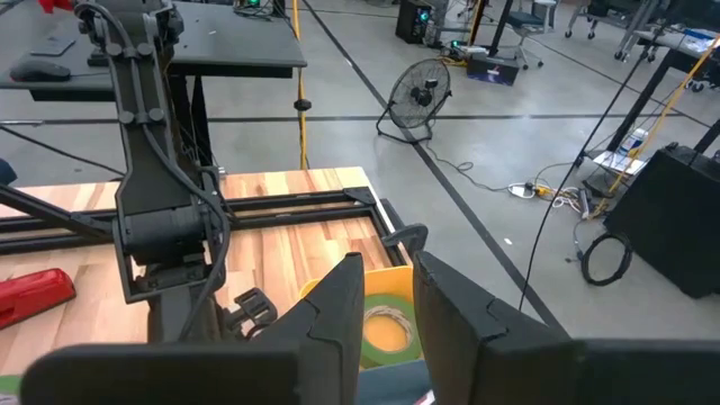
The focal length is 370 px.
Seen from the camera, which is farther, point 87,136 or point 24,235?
point 87,136

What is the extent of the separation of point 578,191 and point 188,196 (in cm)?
275.2

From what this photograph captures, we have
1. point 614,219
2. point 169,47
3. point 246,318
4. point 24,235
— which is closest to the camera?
point 169,47

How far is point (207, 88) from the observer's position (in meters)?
3.14

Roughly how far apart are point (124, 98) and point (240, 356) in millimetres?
362

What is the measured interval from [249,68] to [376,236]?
24.89 inches

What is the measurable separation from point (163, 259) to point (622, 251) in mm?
2484

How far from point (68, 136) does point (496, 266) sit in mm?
2730

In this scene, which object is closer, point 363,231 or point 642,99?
point 363,231

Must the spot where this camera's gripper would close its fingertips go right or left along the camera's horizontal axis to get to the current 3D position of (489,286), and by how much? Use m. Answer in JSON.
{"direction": "right", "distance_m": 0.650}

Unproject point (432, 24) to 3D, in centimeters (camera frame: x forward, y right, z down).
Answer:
(487.7, 101.8, -243.1)

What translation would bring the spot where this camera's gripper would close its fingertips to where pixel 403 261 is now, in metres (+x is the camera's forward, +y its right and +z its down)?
(0.578, 0.077, 0.088)

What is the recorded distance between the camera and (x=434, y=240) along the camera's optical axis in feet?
6.59

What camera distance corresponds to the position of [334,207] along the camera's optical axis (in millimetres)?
780

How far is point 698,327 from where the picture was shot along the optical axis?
1761 millimetres

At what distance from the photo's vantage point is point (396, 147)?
9.021 feet

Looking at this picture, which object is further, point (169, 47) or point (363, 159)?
point (363, 159)

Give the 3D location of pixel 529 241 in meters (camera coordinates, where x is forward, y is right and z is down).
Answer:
(2.106, 1.000, 0.210)

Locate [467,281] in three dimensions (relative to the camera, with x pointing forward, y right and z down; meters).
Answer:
(0.083, 0.025, 0.018)

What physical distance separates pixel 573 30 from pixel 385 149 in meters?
5.85

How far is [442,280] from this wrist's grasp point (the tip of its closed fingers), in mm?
27

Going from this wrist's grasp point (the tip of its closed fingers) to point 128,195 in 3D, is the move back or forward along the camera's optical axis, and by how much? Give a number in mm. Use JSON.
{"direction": "forward", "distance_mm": 196}

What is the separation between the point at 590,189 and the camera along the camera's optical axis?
2.50m

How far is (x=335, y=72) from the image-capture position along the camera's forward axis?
3.80m

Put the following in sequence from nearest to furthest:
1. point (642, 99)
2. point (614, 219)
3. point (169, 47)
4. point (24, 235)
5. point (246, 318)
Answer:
1. point (169, 47)
2. point (246, 318)
3. point (24, 235)
4. point (614, 219)
5. point (642, 99)

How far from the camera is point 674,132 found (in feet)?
11.36

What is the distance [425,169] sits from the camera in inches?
101.40
